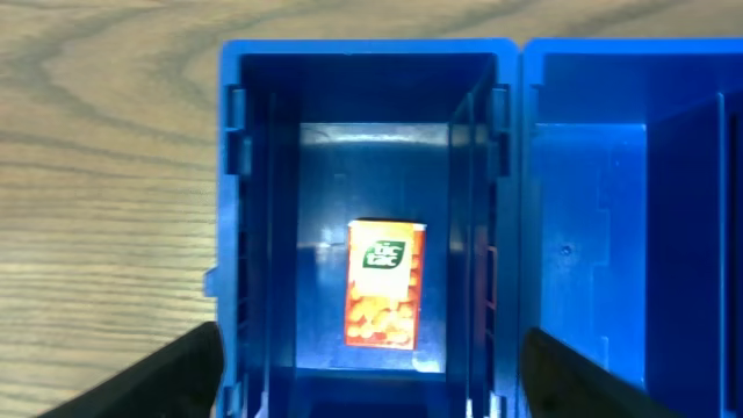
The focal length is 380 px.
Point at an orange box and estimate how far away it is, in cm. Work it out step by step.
Position in the image: (386, 242)
Endpoints: (379, 346), (387, 221)
Span in pixels = √((387 − 379)² + (346 − 221)²) = 125 px
True span ≈ 5.4 cm
Depth = focal length × true span / span in pixels = 380 × 5.4 / 125 = 16.4 cm
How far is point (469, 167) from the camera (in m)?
0.162
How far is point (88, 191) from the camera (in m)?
0.215
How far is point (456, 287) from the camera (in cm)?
18.0
